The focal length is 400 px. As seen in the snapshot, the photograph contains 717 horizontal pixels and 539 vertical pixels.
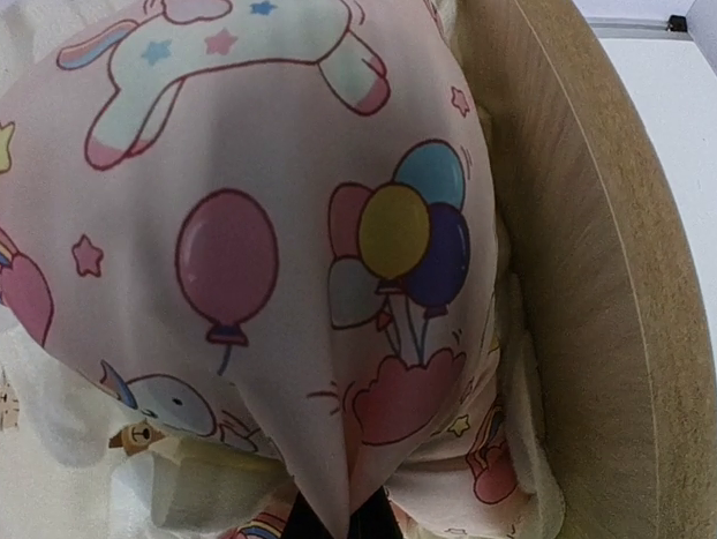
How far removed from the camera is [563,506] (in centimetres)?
9.7

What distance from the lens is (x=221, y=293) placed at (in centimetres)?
6.6

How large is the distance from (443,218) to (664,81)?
0.475 meters

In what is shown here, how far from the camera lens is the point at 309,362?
0.071 meters

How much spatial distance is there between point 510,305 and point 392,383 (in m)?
0.055

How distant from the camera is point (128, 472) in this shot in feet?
0.353

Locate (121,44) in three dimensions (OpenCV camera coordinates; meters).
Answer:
(-0.051, -0.049, 0.065)

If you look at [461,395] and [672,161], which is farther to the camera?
[672,161]

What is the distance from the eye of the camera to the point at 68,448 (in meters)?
0.114

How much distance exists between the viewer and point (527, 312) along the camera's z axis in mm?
114

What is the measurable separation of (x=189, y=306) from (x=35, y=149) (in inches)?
2.08

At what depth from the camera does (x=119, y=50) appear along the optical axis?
0.065 metres

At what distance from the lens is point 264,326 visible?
0.069 metres

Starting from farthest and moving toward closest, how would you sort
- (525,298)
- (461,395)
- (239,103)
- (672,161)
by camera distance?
(672,161) > (525,298) > (461,395) > (239,103)

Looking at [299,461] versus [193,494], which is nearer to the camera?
[299,461]

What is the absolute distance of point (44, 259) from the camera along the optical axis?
0.217ft

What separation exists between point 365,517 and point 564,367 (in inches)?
2.45

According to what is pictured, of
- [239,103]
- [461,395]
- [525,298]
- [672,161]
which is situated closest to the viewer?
[239,103]

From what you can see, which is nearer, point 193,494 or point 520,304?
point 193,494

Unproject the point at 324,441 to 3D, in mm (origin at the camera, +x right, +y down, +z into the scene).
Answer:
(-6, 33, 72)

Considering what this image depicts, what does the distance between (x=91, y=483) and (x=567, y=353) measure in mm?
165

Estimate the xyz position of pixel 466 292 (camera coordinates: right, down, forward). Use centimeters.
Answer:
(2.3, 0.5, 8.3)
